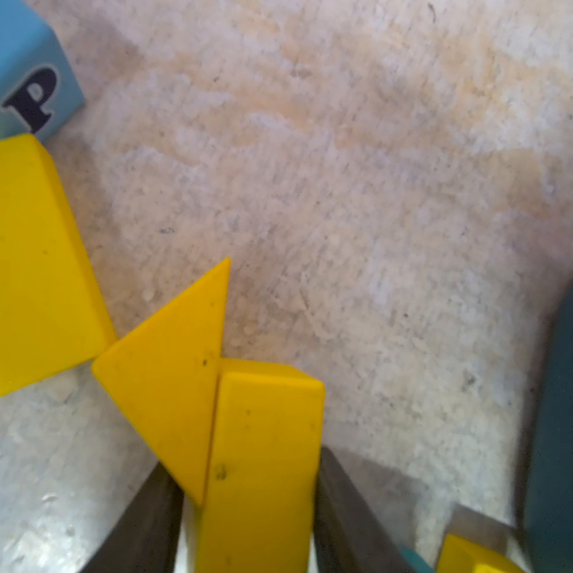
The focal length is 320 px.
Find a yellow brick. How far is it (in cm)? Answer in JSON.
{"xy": [279, 464], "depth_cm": 7.8}
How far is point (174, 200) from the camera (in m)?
0.109
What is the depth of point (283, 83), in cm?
12.0
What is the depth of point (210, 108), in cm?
11.4
